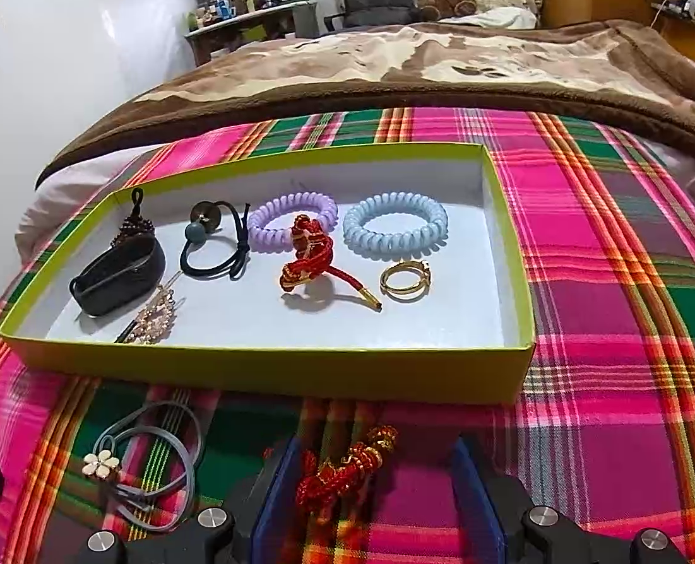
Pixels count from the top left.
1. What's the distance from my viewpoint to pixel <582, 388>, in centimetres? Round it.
12
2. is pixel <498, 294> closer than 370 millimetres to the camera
yes
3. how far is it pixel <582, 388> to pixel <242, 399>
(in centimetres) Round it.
13
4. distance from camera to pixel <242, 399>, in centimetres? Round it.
14
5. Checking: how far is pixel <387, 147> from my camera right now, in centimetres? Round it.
22
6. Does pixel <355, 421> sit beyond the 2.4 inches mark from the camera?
yes
